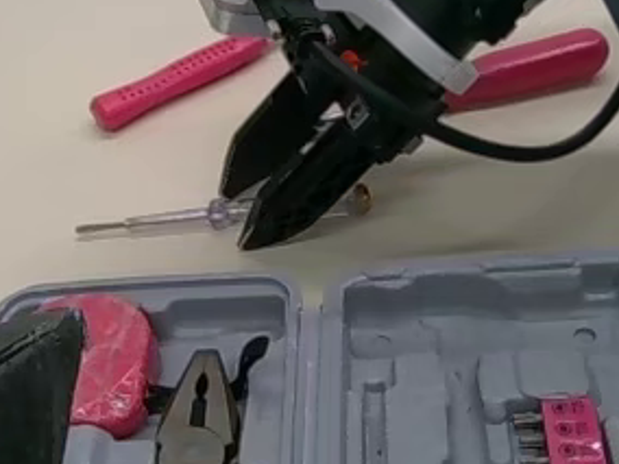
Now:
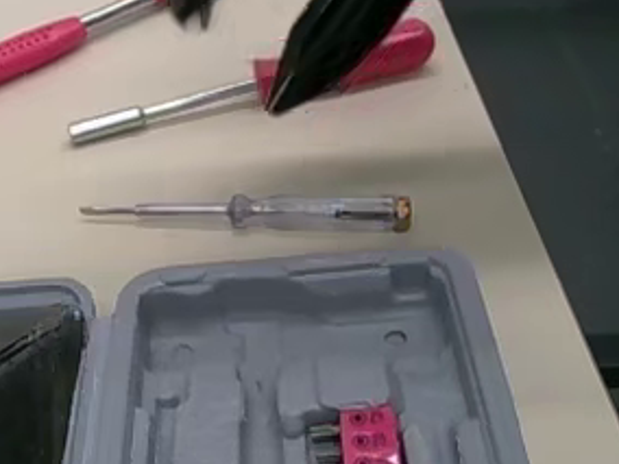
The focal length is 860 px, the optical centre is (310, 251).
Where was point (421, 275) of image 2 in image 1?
[612, 275]
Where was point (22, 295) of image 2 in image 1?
[235, 285]
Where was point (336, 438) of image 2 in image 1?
[539, 425]
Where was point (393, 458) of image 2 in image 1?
[596, 445]
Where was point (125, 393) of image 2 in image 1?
[339, 377]
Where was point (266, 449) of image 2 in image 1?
[470, 433]
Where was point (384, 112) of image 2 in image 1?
[559, 118]
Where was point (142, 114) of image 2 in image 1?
hidden
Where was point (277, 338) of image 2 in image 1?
[473, 331]
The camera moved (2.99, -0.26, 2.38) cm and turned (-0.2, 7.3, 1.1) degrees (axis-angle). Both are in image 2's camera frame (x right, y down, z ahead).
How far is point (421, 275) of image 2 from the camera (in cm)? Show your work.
Same point in image 1: (612, 275)
Lens distortion: small
With the camera's turn undone = (612, 275) rotated by (0.2, -7.3, -1.1) degrees = (494, 267)
Shift in x = 494 - 421 = 73 px
Pixels from centre = 494 - 310 = 184 px
Depth = (focal length × move right - pixels from centre × move ahead) / shift = (860 × 2.99 - 184 × 2.38) / 73 = (2571.4 - 437.92) / 73 = 2133.48 / 73 = 29.2 cm
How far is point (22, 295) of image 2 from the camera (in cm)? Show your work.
Same point in image 1: (235, 285)
Lens distortion: small
With the camera's turn undone = (235, 285) rotated by (0.2, -7.3, -1.1) degrees = (123, 285)
Shift in x = 123 - 22 = 101 px
Pixels from centre = 123 - 310 = -187 px
Depth = (focal length × move right - pixels from centre × move ahead) / shift = (860 × 2.99 - (-187) × 2.38) / 101 = (2571.4 - (-445.06)) / 101 = 3016.46 / 101 = 29.9 cm
